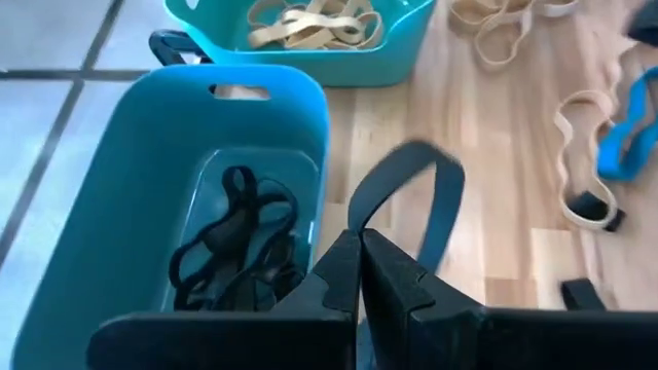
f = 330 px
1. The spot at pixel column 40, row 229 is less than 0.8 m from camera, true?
no
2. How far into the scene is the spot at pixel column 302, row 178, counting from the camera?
Around 36.2 cm.
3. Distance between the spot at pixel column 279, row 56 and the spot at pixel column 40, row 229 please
About 161.3 cm apart.
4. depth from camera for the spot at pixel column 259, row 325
The depth is 3.5 cm.
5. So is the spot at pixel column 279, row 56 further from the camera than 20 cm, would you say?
yes
